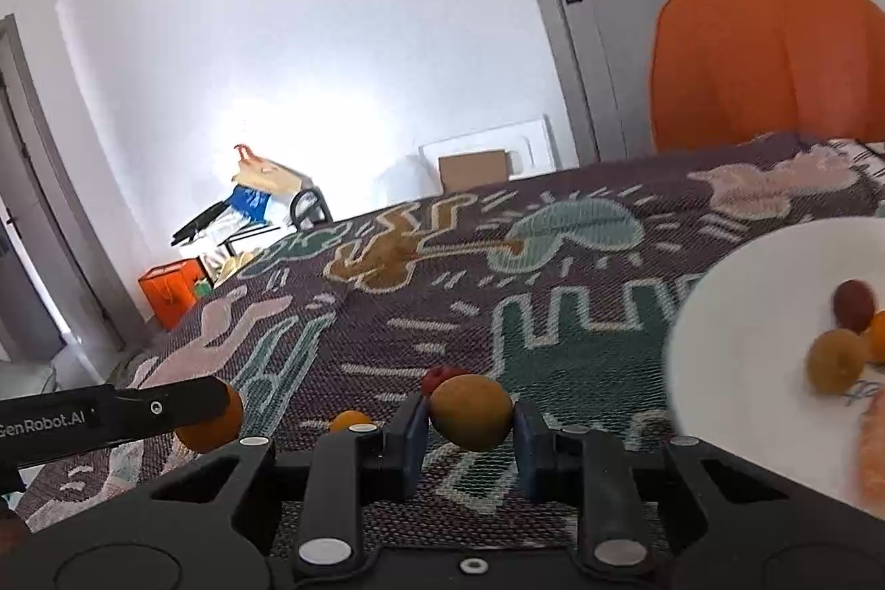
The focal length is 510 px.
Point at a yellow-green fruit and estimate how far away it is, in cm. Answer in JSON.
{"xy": [471, 410], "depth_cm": 12.0}
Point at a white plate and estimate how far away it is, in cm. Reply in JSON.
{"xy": [743, 326], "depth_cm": 20.2}
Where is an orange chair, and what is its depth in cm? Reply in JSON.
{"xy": [790, 69], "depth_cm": 59.1}
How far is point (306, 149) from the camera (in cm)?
186.6
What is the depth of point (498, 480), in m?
0.203
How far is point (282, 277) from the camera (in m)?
0.473
